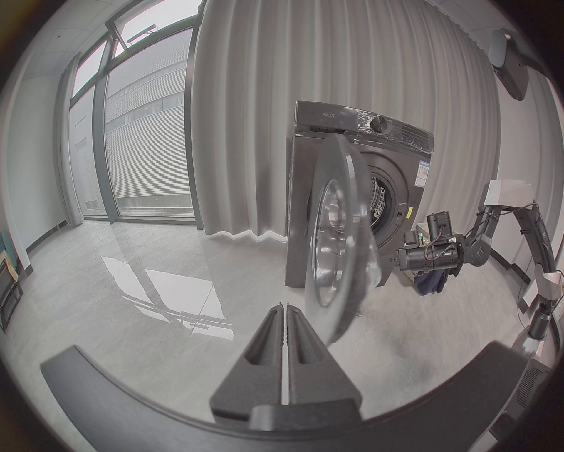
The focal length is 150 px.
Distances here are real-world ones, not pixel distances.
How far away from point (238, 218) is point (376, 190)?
0.961 metres

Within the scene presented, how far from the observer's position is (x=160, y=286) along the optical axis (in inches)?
27.63

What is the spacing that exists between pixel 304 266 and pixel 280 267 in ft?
0.874

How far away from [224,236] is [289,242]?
790mm

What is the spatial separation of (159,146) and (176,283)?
3.933 feet

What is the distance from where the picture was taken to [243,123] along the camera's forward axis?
2.961ft

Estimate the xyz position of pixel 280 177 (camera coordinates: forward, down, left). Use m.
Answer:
(1.017, -0.327, 0.006)

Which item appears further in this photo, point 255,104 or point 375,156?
point 255,104

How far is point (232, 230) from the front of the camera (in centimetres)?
120.7

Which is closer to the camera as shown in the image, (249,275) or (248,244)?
(249,275)

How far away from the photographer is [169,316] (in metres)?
0.557

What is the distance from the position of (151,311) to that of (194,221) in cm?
100.5

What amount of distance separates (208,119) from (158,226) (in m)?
1.211

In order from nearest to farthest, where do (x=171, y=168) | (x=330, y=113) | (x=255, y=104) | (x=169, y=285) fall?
(x=330, y=113) → (x=169, y=285) → (x=255, y=104) → (x=171, y=168)

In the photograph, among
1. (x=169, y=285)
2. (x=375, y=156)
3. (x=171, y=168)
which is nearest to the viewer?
(x=375, y=156)

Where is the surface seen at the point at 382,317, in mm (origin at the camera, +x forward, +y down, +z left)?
(601, 456, -495)

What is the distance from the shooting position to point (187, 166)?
1075 millimetres

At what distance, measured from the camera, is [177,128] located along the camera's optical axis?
98.3cm

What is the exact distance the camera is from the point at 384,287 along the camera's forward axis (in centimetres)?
77.7

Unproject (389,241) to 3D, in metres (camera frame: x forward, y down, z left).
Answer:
(0.630, 0.074, -0.505)

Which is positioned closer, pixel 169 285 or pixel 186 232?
pixel 169 285

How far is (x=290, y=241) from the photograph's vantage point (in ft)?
2.150

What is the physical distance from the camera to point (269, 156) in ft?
3.280
